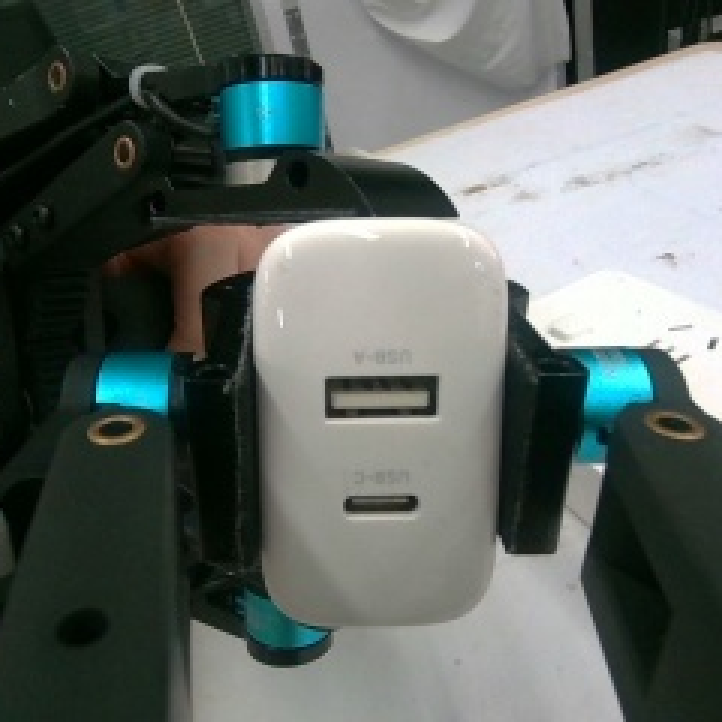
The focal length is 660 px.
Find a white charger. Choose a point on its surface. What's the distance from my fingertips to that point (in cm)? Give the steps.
Where the fingertips would meet: at (358, 397), depth: about 11.2 cm
White charger: at (380, 290), depth: about 8.1 cm
Ahead = object depth - fingertip depth = 8.1 - 11.2 = -3.1 cm
Right of the fingertips: about 0.0 cm
Down from the fingertips: about -1.5 cm
Total distance = sqrt(ahead^2 + right^2 + down^2) = sqrt((-3.1)^2 + 0.0^2 + (-1.5)^2) = 3.4 cm
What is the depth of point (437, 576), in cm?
8.8
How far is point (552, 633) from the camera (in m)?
0.186
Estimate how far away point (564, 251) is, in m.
0.362
